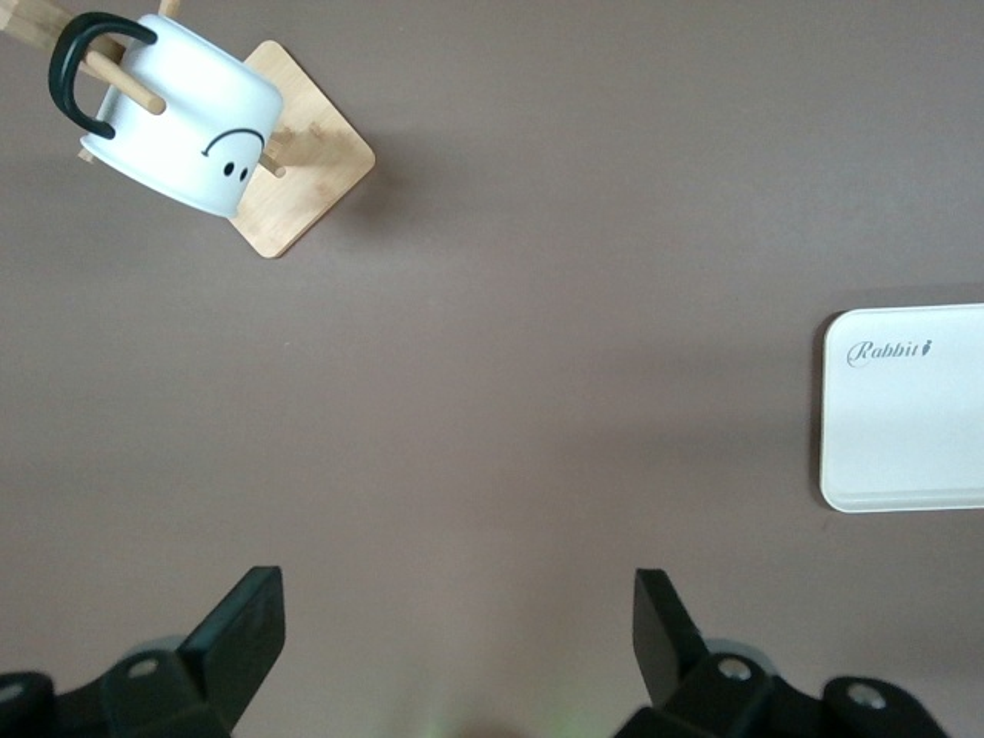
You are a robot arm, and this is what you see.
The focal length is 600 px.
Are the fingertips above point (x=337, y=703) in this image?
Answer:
Yes.
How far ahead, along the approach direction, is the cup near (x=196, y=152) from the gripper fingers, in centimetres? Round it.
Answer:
20cm or so.
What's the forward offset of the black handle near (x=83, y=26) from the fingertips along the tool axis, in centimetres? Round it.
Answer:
16cm or so.
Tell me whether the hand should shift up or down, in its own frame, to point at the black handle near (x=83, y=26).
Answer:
The gripper should go up.
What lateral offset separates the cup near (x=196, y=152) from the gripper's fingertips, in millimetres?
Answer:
Approximately 168mm to the left.
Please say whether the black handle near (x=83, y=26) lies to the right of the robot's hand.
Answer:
no
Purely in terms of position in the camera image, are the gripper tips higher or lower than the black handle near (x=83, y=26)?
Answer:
In the camera image, the gripper tips appear lower than the black handle near (x=83, y=26).
